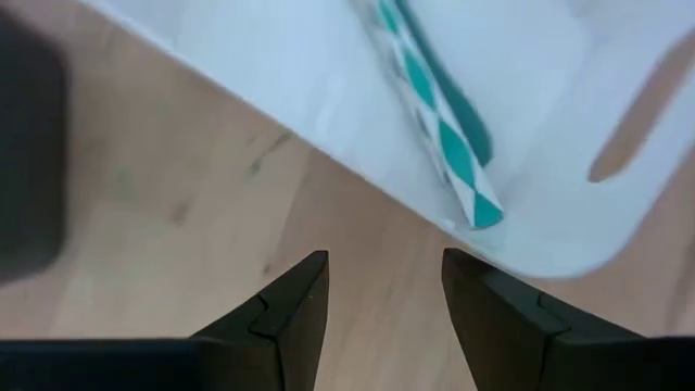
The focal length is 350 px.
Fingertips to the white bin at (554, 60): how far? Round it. 14 centimetres
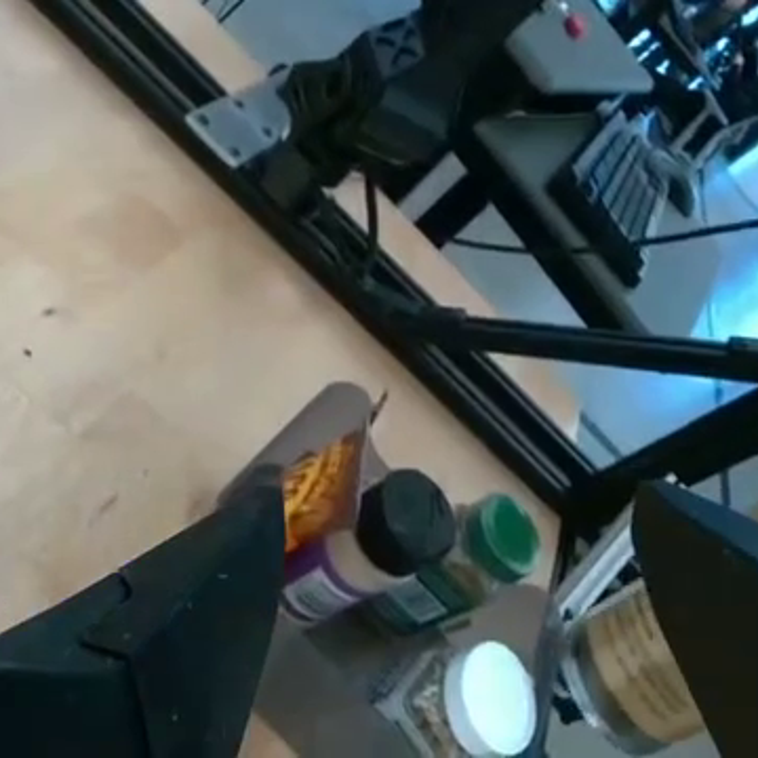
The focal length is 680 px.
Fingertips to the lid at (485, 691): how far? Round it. 21 centimetres
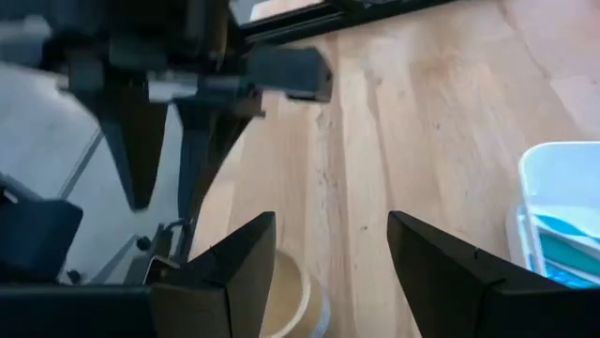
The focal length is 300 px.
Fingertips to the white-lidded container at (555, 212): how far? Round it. 26 centimetres
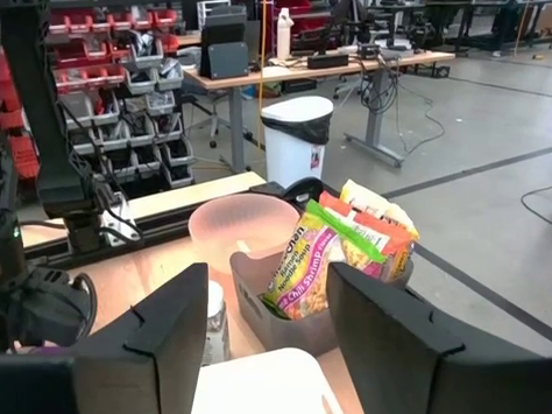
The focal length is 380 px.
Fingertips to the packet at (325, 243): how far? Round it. 35 centimetres
